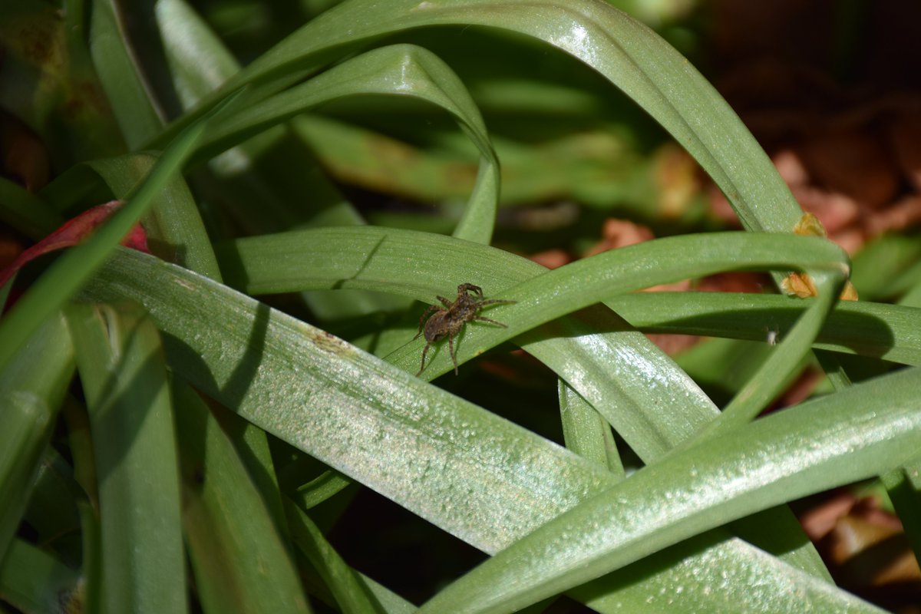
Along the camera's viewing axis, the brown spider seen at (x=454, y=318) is 22.6 cm out.
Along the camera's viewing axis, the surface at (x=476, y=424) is 20.9 cm out.
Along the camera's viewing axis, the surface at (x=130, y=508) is 19.1 cm out.
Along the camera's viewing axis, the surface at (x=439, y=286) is 23.0 cm out.
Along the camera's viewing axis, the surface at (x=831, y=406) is 19.7 cm out.
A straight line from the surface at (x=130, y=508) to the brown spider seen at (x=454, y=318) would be 7.3 cm long.
